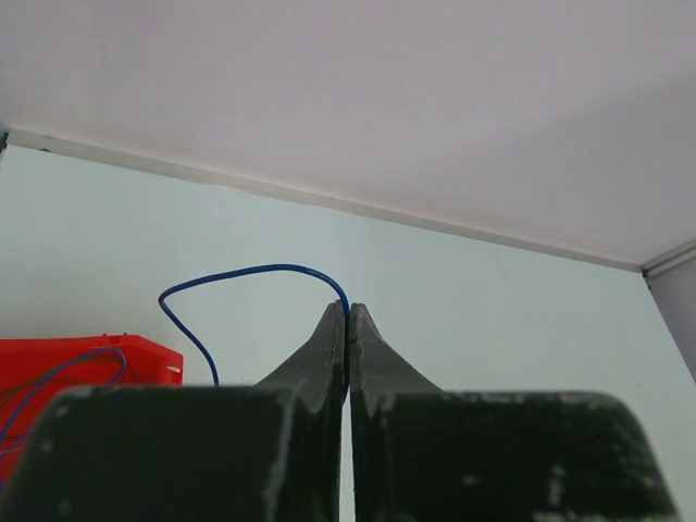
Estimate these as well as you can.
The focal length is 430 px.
When the point at (x=15, y=166) and the point at (x=72, y=481) are compared by camera distance, the farther is the point at (x=15, y=166).
The distance from the camera to the point at (x=277, y=208) is 56.1cm.
The photo places the point at (x=635, y=350) at a depth of 75.9cm.
Of the point at (x=674, y=372) and the point at (x=343, y=369), the camera is closer to the point at (x=343, y=369).
The point at (x=277, y=208) lies at a distance from the point at (x=635, y=350) of about 68.0cm.
Seen from the camera, the point at (x=654, y=408) lies at a depth of 69.9cm.
